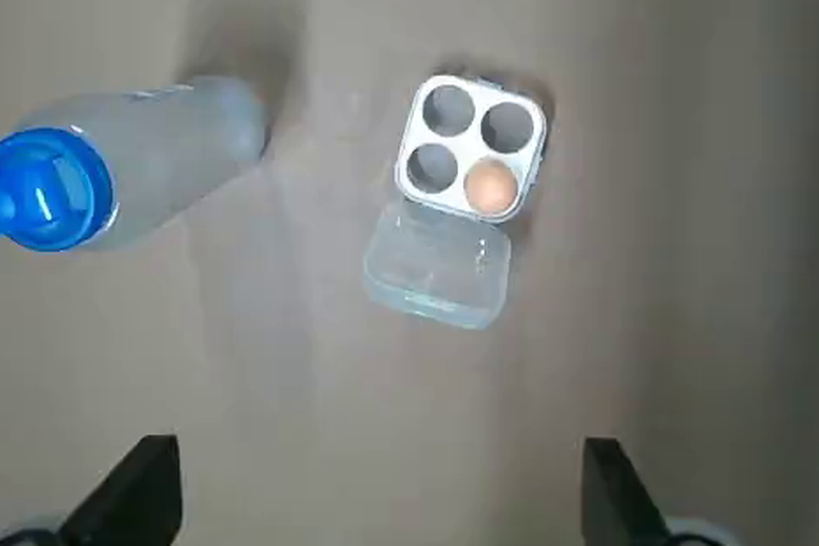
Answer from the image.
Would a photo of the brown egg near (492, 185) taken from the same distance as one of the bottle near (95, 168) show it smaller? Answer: yes
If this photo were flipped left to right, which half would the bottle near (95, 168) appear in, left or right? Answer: right
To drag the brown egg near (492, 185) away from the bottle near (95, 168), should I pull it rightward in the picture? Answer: yes
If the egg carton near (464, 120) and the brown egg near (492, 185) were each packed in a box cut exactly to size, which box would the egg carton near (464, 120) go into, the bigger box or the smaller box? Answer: the bigger box
